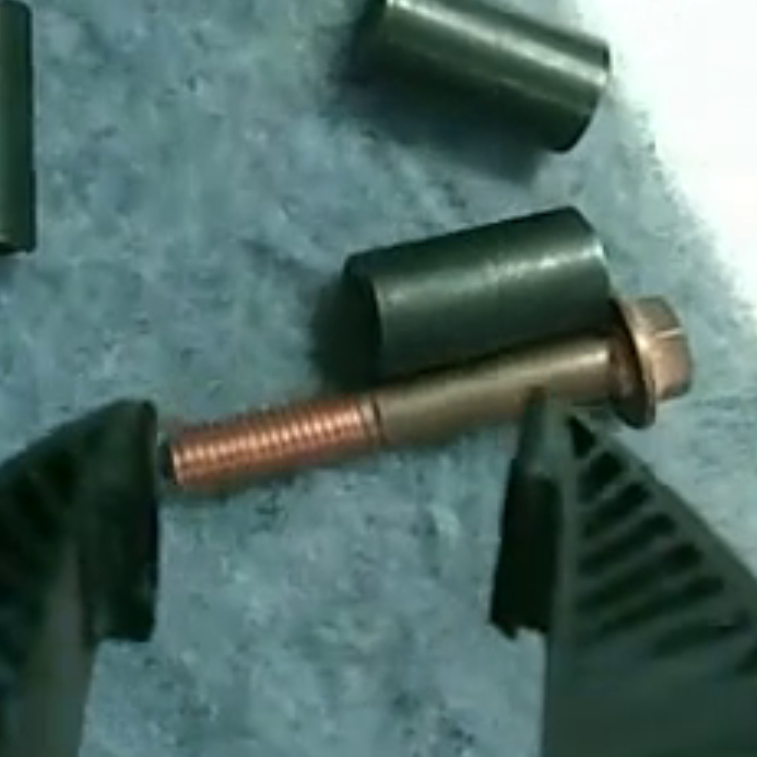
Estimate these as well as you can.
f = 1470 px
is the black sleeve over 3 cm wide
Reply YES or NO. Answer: NO
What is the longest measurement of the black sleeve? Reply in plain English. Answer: The overall length of the black sleeve works out to 3.6 cm.
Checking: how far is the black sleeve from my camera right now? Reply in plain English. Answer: From the lens, the black sleeve is about 20.5 cm away.
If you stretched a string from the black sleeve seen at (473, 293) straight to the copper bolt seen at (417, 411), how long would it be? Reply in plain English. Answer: A straight line from the black sleeve to the copper bolt would be 1.8 cm long.
